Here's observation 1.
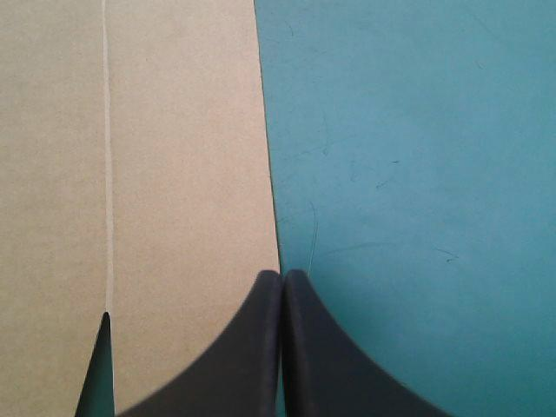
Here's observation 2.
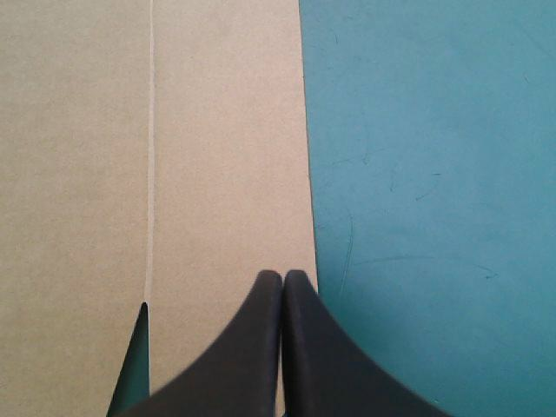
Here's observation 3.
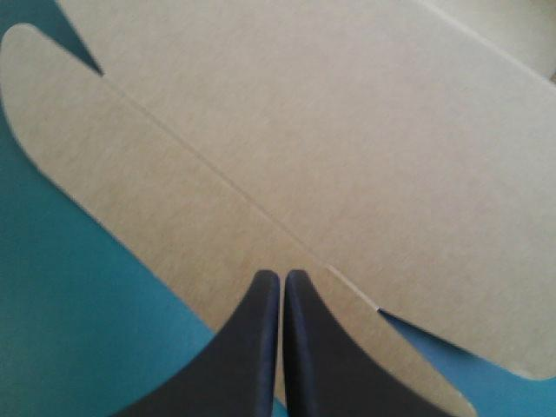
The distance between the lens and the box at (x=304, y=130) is 18.7 centimetres.
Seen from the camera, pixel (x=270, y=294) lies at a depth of 10.2 centimetres.
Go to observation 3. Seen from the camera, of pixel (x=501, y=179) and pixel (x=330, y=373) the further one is pixel (x=501, y=179).
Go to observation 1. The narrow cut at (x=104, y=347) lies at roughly 24.9 centimetres from the camera.
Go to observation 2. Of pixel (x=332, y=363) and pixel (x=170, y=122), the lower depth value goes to pixel (x=332, y=363).
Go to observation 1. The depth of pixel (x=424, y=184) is 25.3 centimetres.
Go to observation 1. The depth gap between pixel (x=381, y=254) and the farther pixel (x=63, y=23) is 4.1 centimetres.
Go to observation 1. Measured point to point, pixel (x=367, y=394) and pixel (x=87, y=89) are 27.0 centimetres apart.
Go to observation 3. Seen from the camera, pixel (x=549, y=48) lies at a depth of 36.1 centimetres.
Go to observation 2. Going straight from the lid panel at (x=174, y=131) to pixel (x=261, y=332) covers 21.0 centimetres.
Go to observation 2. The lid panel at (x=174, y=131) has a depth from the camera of 27.5 centimetres.
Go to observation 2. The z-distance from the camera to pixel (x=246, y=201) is 26.1 centimetres.
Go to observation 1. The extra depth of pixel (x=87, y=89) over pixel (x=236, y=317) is 18.6 centimetres.
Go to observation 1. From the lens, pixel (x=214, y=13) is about 28.2 centimetres away.
